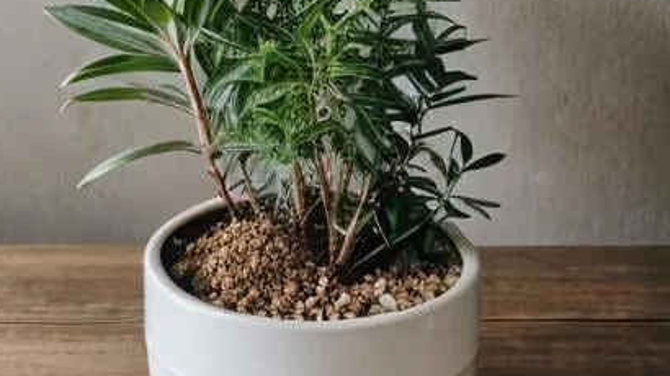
[request] Kindly provide the distance between the spot at pixel (234, 247) and the green leaf at pixel (133, 97). (Unit: centimetres)
[reply] Roughly 9 centimeters
[request] Could you estimate how far the green leaf at pixel (133, 97) is from the camera? (Unit: centimetres)
[reply] Roughly 94 centimeters
[request] I want to know how far the spot at pixel (216, 352) is from the plant stem at pixel (205, 131). (Unit: centimetres)
[reply] Roughly 11 centimeters
[request] How far into the scene is the plant stem at pixel (205, 131), counting from the camera? (Unit: centimetres)
[reply] Roughly 93 centimeters
[request] What's the depth of the spot at pixel (234, 247) in this frame? (Unit: centimetres)
[reply] Roughly 94 centimeters
[request] depth from camera for the spot at pixel (216, 352)
(Unit: centimetres)
[reply] Roughly 89 centimeters
[request] How far off is the spot at pixel (412, 210) from whoever took this picture? (Unit: centimetres)
[reply] Roughly 94 centimeters
[request] Could you work out the distance between the spot at pixel (634, 82) and the spot at pixel (412, 210)? (Unit: centimetres)
[reply] Roughly 32 centimeters
